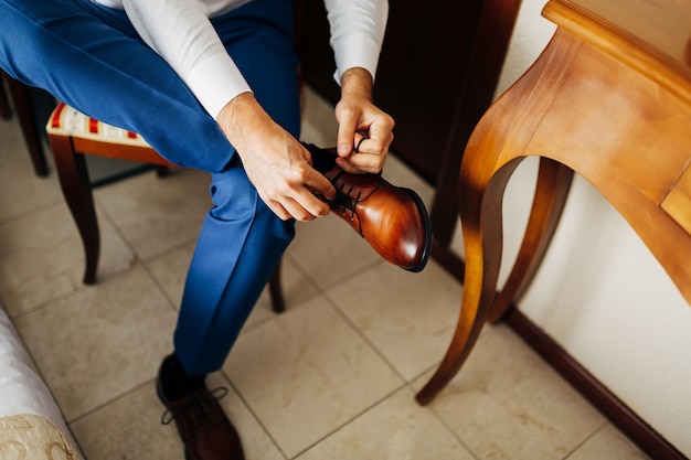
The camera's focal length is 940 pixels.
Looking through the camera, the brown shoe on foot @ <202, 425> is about 207.2 cm away.
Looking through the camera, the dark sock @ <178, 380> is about 209.7 cm away.
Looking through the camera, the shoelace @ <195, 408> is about 210.0 cm away.
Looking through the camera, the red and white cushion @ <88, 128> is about 204.4 cm away.
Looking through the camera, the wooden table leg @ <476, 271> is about 192.4 cm away.
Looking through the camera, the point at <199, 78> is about 175.8 cm away.
